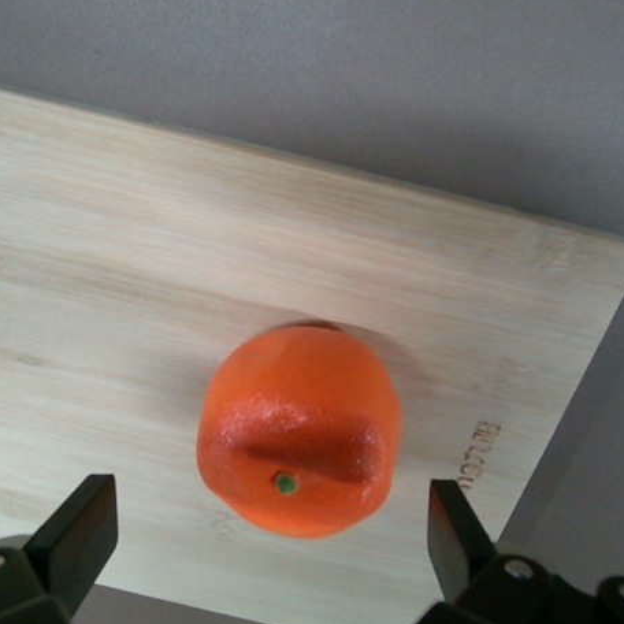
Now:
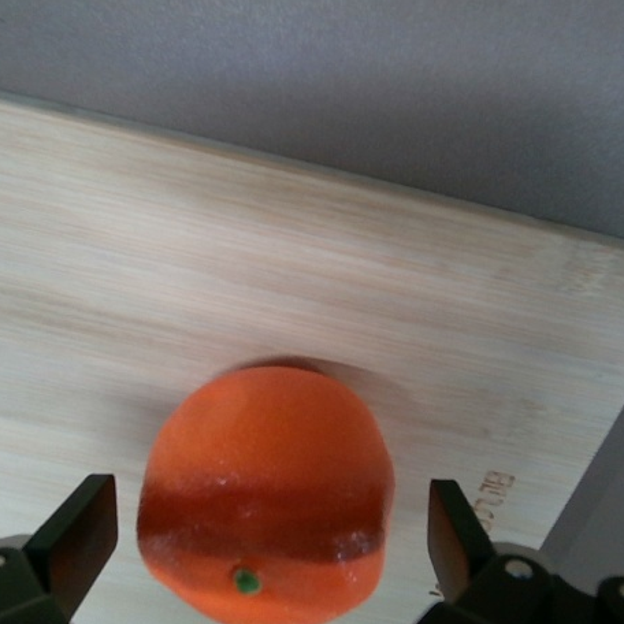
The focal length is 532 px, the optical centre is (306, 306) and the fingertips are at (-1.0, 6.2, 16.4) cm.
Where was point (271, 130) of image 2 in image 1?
[305, 138]
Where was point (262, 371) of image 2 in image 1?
[295, 329]
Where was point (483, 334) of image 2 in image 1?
[473, 302]
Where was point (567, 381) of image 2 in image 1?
[542, 342]
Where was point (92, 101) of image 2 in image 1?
[164, 114]
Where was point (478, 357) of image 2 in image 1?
[469, 322]
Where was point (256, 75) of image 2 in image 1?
[294, 95]
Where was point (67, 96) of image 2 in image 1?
[144, 110]
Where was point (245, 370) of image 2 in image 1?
[280, 329]
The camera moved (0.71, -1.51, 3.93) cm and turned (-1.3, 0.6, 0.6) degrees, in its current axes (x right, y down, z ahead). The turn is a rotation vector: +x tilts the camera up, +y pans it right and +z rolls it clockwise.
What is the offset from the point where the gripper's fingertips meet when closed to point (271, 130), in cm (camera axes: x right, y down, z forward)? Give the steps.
In image 1: (305, 138)
Lens distortion: small
With the camera's turn undone = (305, 138) rotated by (1.3, -0.6, -0.6) degrees = (298, 125)
Disparity in x = 298 - 271 = 27 px
Pixels from centre = 298 - 306 = -8 px
Depth = (focal length * move right - pixels from centre * move ahead) / disparity = (532 * 0.71 - (-8) * 3.93) / 27 = (377.72 - (-31.44)) / 27 = 409.16 / 27 = 15.2 cm
Right of the camera = (x - centre x) * depth / focal length = (271 - 306) * 15.2 / 532 = -1.0 cm
Down from the camera = (y - centre y) * depth / focal length = (130 - 306) * 15.2 / 532 = -5.0 cm
Offset = (right, down, depth) - fingertips = (-1.0, -5.0, 15.2) - (-1.0, 6.2, 16.4) = (0.0, -11.2, -1.2) cm
Between the fingers? no
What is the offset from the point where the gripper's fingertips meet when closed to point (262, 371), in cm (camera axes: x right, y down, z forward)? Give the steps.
In image 1: (295, 329)
Lens distortion: small
With the camera's turn undone = (295, 329) rotated by (1.3, -0.6, -0.6) degrees = (290, 317)
Disparity in y = 317 - 371 = -54 px
Pixels from centre = 317 - 306 = 11 px
Depth = (focal length * move down - pixels from centre * move ahead) / disparity = (532 * (-1.51) - 11 * 3.93) / (-54) = (-803.32 - 43.23) / (-54) = -846.55 / (-54) = 15.7 cm
Right of the camera = (x - centre x) * depth / focal length = (262 - 306) * 15.7 / 532 = -1.3 cm
Down from the camera = (y - centre y) * depth / focal length = (371 - 306) * 15.7 / 532 = 1.9 cm
Offset = (right, down, depth) - fingertips = (-1.3, 1.9, 15.7) - (-1.0, 6.2, 16.4) = (-0.3, -4.3, -0.7) cm
Between the fingers? no
